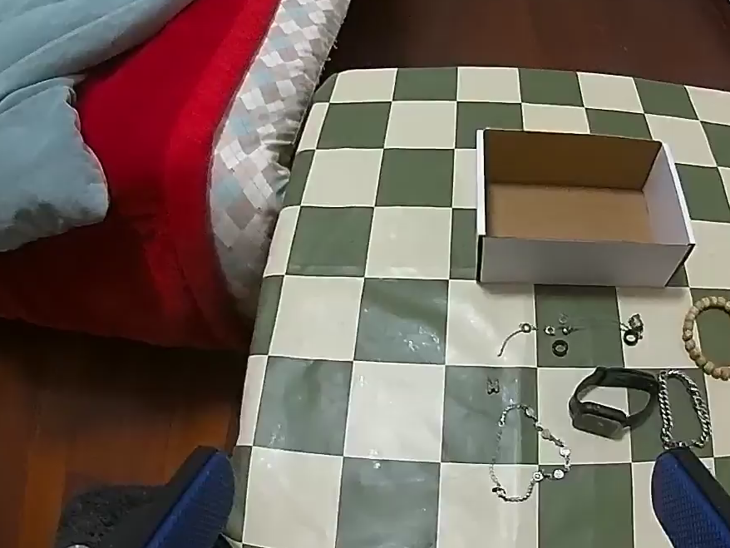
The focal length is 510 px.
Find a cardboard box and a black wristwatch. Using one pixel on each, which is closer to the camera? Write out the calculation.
Cardboard box: pixel (567, 207), depth ≈ 49.2 cm
Black wristwatch: pixel (590, 417), depth ≈ 37.7 cm
Compare the depths: 37.7 < 49.2
Closer to the camera: black wristwatch
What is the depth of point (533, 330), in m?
0.432
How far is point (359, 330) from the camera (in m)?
0.436
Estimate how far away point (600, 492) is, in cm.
36.6
